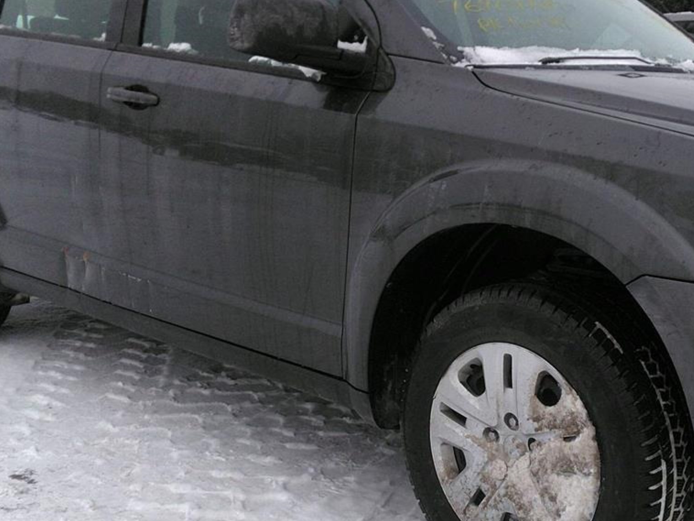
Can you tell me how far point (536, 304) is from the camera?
2468 millimetres

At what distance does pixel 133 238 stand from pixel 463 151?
139 centimetres

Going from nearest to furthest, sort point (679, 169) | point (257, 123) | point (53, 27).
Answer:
point (679, 169) → point (257, 123) → point (53, 27)

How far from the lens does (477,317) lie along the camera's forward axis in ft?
8.46

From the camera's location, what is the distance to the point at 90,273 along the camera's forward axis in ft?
12.6

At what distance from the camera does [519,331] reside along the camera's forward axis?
247 cm

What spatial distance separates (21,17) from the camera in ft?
14.1

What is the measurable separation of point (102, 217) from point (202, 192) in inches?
22.1

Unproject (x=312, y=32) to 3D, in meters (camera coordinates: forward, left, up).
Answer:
(2.79, 0.08, 0.57)

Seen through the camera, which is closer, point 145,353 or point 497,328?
point 497,328

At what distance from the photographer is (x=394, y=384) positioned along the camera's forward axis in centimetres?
298

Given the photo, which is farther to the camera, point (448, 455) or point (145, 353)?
point (145, 353)

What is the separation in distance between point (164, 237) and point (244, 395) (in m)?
0.89

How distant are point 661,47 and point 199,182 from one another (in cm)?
152

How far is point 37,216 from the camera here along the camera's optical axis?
405cm

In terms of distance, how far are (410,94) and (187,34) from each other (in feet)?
3.29

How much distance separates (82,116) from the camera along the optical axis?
3782 mm

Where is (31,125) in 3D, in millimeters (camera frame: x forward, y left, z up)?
(4026, 1099, 473)

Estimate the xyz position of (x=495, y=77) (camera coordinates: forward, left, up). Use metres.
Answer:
(2.70, -0.37, 0.46)

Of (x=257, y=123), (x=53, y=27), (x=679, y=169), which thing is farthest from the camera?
(x=53, y=27)

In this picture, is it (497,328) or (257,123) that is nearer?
(497,328)

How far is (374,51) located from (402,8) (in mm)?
149

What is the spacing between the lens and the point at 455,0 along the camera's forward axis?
307 centimetres
